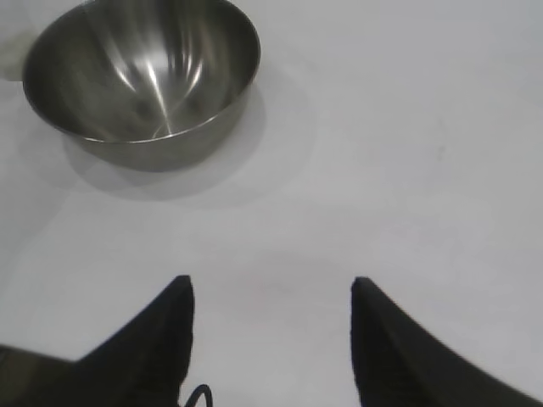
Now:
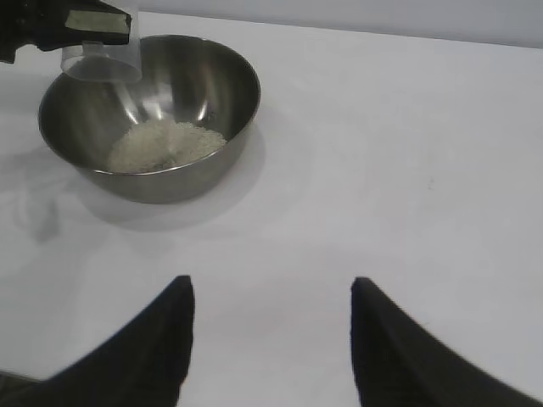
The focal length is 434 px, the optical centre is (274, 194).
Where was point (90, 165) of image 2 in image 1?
[80, 132]
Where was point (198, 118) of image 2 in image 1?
[194, 79]
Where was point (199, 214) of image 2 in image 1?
[197, 182]
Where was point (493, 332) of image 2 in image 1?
[502, 305]
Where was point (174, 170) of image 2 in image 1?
[169, 137]
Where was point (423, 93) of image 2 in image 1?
[433, 51]
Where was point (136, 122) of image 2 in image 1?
[128, 84]
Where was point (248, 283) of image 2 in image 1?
[249, 255]
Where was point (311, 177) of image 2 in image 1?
[314, 143]
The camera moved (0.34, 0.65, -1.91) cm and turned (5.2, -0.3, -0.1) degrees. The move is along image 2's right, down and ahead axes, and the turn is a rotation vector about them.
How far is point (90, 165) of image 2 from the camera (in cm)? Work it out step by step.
In image 1: (80, 132)
Lens distortion: small
Corrected for the turn = (80, 132) rotated by (-5.2, 0.3, 0.1) degrees = (84, 172)
Shift in y = 172 − 165 = 7 px, too small to triangulate
Depth by eye ≈ 42.8 cm
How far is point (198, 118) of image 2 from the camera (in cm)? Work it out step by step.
In image 1: (194, 79)
Lens distortion: small
Corrected for the turn = (194, 79) rotated by (-5.2, 0.3, 0.1) degrees = (198, 120)
Shift in y = 120 − 118 = 2 px, too small to triangulate
Depth by eye ≈ 50.1 cm
